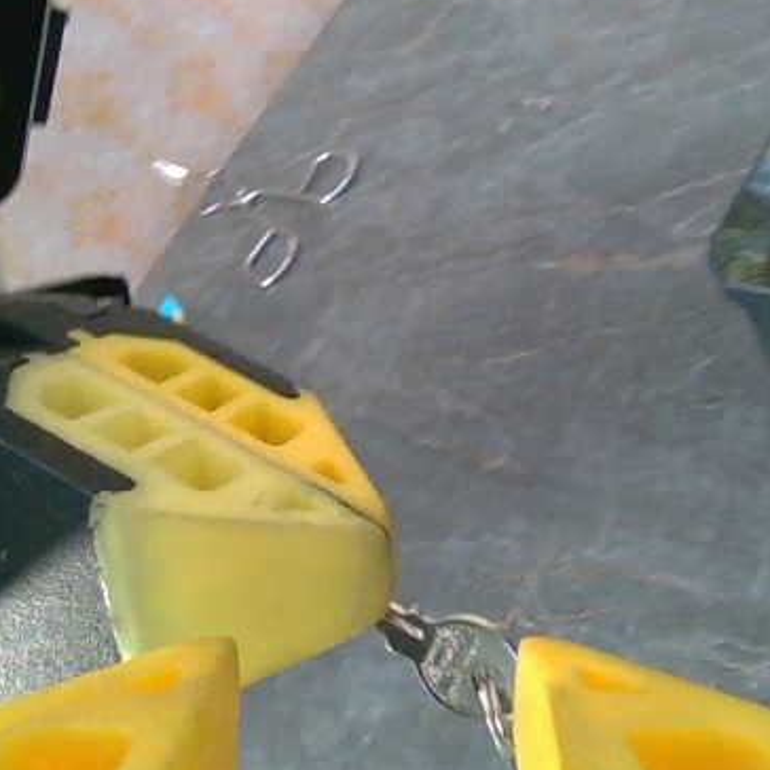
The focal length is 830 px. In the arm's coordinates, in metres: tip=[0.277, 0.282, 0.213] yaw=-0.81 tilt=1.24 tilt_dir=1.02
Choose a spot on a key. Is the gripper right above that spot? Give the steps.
Key: pixel (441, 658)
Going straight down, the gripper lands: below the picture
Error right in the picture ≈ -0.007 m
Error up in the picture ≈ 0.011 m
Picture right, in the arm's axes = (cos(yaw), sin(yaw)) = (cos(-0.81), sin(-0.81)) = (0.689, -0.724)
Picture up, in the arm's axes = (-sin(yaw), cos(yaw)) = (0.724, 0.689)
Move = error right × picture right + error up × picture up = -0.007 × (0.689, -0.724) + 0.011 × (0.724, 0.689) = (0.003, 0.013) m
Target = tip + move = (0.277, 0.282) + (0.003, 0.013) = (0.280, 0.295) m
Distance to move = √(0.003² + 0.013²) = 0.013 m
Lined up (within 0.02 m)? 0.013 < 0.02, so yes
